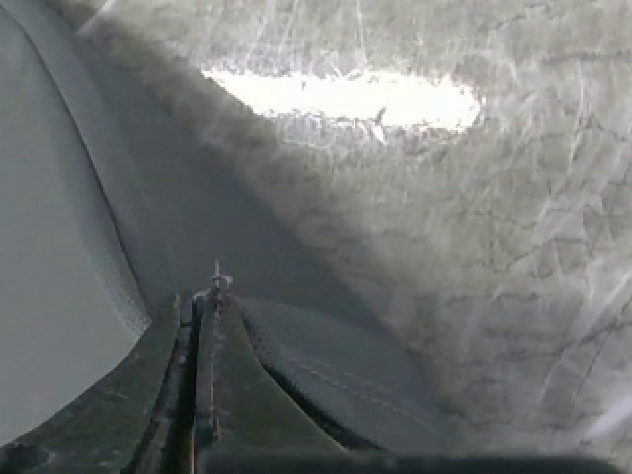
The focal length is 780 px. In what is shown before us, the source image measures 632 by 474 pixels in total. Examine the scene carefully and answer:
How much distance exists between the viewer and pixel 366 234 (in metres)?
0.235

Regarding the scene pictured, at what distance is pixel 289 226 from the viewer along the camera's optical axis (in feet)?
0.810

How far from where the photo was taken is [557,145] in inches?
8.20

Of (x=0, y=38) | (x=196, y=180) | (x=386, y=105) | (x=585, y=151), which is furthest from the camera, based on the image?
(x=0, y=38)

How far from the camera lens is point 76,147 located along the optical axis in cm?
26.7

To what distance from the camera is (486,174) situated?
0.713ft

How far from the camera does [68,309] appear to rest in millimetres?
283

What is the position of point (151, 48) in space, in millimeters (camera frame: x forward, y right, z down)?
(267, -58, -66)

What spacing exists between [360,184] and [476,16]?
0.057 metres

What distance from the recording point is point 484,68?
0.215 metres

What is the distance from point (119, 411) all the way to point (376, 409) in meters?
0.130

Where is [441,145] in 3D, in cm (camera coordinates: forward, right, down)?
(22.3, 3.5, -2.6)

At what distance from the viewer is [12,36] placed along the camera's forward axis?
28.0 centimetres

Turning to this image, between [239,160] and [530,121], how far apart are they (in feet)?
0.301

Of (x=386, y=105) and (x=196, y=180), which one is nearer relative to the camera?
(x=386, y=105)

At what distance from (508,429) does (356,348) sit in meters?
0.046

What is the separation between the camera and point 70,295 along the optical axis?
28.2cm

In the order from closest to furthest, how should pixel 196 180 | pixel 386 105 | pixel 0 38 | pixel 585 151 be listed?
pixel 585 151
pixel 386 105
pixel 196 180
pixel 0 38

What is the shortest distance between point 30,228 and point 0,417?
82 millimetres

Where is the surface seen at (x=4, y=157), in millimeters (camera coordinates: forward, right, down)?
(297, -124, -32)

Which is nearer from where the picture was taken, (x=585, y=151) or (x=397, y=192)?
(x=585, y=151)

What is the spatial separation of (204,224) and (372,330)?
0.061m

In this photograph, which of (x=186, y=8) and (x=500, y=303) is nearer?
(x=500, y=303)
